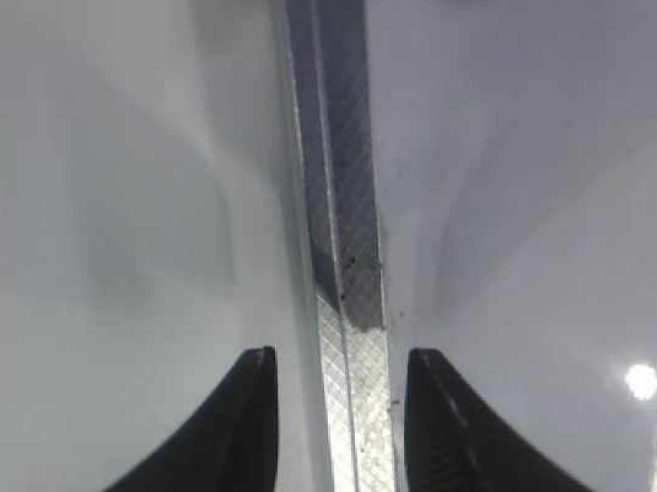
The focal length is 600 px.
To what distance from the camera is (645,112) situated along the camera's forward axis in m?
0.146

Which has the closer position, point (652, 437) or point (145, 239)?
point (145, 239)

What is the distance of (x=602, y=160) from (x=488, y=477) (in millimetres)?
99

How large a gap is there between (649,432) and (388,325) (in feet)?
0.303

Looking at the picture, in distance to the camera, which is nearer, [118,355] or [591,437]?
[118,355]

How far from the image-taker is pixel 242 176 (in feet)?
0.445

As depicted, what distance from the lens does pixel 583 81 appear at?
140 millimetres

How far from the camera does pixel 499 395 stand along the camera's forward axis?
0.533ft

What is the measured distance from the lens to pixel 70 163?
0.128m

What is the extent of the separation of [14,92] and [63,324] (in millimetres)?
51

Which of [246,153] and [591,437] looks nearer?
[246,153]

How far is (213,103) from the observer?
130mm

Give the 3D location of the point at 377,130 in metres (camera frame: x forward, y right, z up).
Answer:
(0.129, 0.011, 0.025)

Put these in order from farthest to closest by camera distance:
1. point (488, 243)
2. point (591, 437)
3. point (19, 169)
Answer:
point (591, 437), point (488, 243), point (19, 169)

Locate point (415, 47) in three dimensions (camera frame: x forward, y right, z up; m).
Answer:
(0.125, 0.018, 0.041)

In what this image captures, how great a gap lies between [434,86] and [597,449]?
0.117m

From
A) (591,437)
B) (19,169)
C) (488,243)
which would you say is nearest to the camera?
(19,169)

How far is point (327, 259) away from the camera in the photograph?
5.41 inches

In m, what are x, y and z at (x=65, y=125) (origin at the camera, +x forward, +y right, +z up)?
(0.125, -0.054, 0.025)

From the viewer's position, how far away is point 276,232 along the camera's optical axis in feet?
0.461

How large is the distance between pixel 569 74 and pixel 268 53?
2.72 inches

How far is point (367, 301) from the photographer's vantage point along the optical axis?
14.1cm

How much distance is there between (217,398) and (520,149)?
0.091 m
